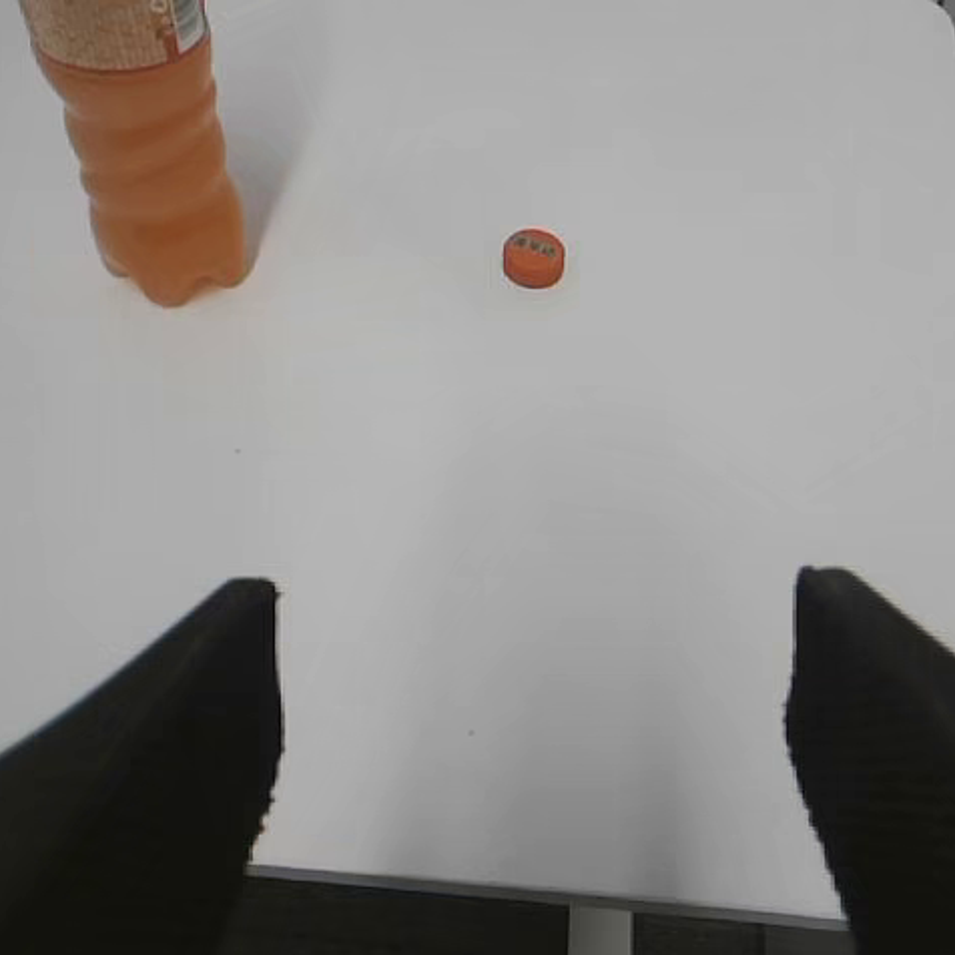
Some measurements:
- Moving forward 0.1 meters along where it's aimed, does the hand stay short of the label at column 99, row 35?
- yes
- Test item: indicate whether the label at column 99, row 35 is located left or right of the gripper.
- left
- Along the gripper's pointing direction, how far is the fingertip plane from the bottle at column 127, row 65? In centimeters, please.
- about 24.4 centimeters
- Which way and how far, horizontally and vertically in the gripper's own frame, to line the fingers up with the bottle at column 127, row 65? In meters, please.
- left: 0.128 meters, then up: 0.053 meters
